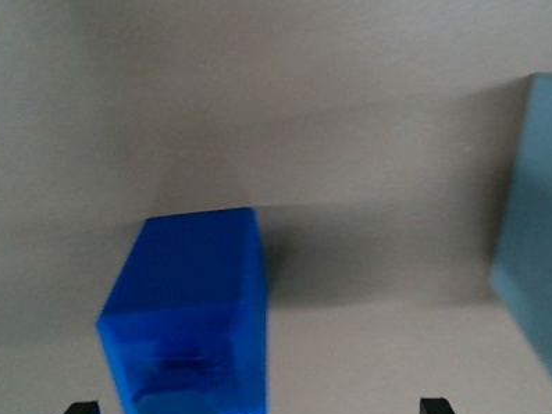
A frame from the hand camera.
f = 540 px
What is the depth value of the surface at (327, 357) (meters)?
0.244 m

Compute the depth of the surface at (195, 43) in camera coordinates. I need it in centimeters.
19.1 cm

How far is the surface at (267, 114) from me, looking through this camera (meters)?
0.200 m

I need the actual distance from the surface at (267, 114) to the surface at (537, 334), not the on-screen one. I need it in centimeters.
12.3 cm

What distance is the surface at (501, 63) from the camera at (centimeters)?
19.0 cm

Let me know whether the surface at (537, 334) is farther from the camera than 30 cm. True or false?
False

